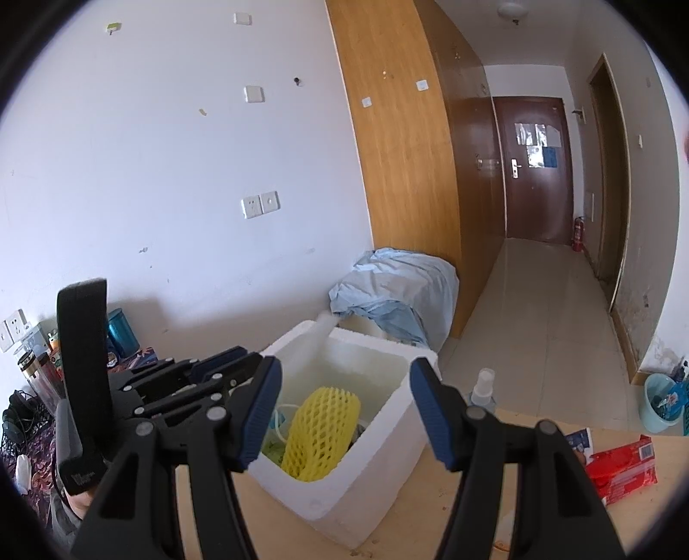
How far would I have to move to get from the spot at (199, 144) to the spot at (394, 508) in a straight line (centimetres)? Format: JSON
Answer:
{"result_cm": 115}
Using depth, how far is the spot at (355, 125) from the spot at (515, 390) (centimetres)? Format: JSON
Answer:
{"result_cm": 176}
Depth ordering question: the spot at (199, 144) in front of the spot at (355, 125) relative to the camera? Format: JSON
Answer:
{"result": true}
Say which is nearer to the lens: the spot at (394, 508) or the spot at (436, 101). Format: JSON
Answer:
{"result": "spot at (394, 508)"}
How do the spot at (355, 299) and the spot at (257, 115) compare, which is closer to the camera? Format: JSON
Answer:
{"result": "spot at (257, 115)"}
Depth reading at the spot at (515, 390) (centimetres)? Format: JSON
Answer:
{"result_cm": 109}
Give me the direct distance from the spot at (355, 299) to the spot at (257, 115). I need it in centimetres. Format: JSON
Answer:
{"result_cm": 99}
